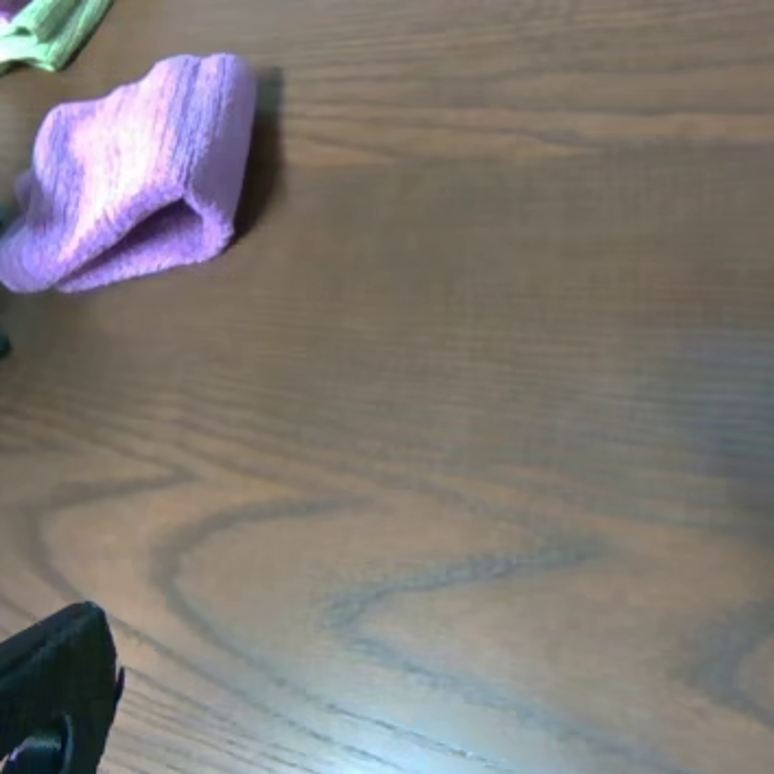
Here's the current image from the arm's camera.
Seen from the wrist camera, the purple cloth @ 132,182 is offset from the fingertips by 15.9 cm to the left.
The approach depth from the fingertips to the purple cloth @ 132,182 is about 30.0 cm.
